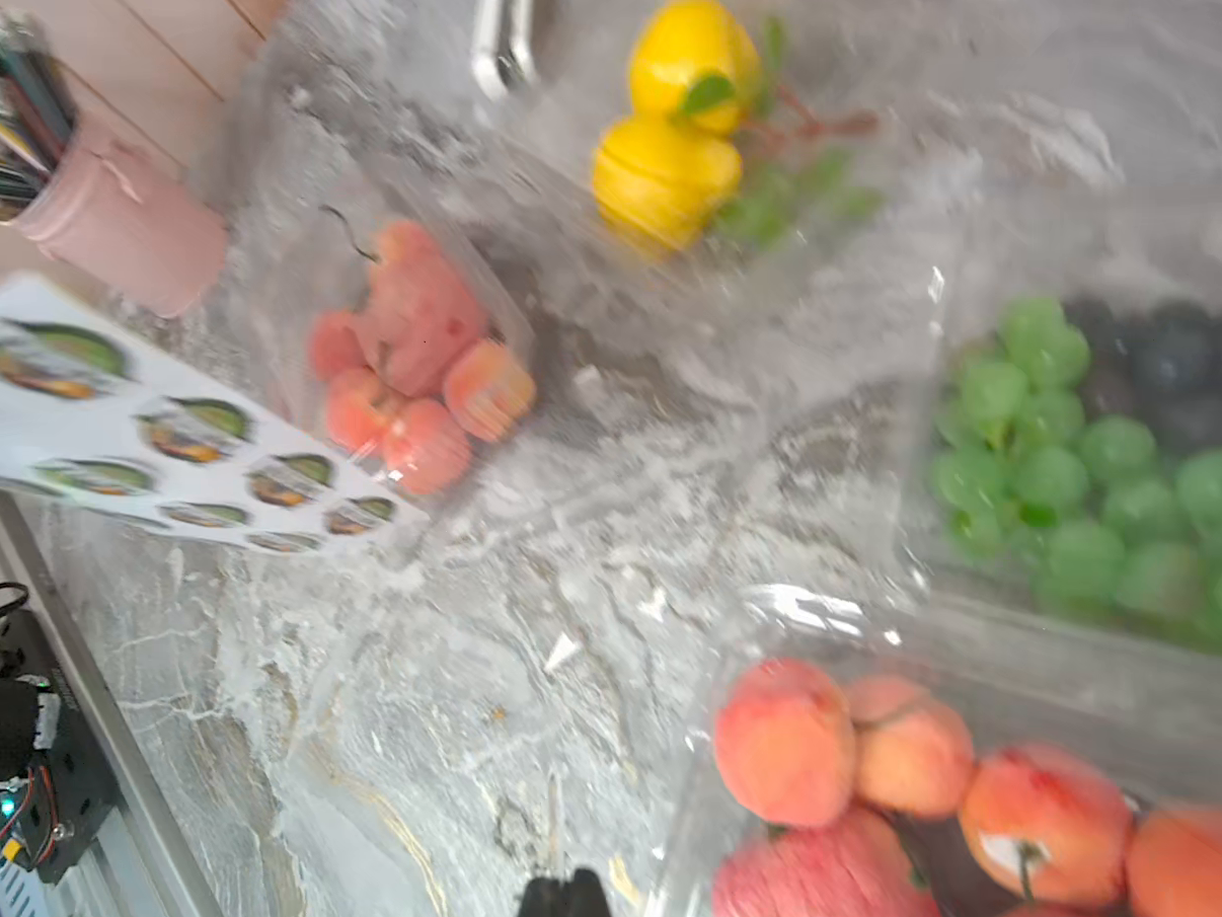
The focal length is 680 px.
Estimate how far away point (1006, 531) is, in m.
0.213
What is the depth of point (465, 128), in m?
0.455
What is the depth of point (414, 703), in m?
0.350
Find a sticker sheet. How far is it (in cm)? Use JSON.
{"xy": [21, 385], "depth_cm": 12.2}
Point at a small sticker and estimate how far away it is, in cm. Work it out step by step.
Pixel: (292, 477)
Opposite edges: (247, 481), (329, 481)
Apparent size = 329 - 247 = 82 px
Actual size ≈ 2.9 cm
Distance = focal length × actual size / apparent size = 680 × 2.9 / 82 = 24.0 cm
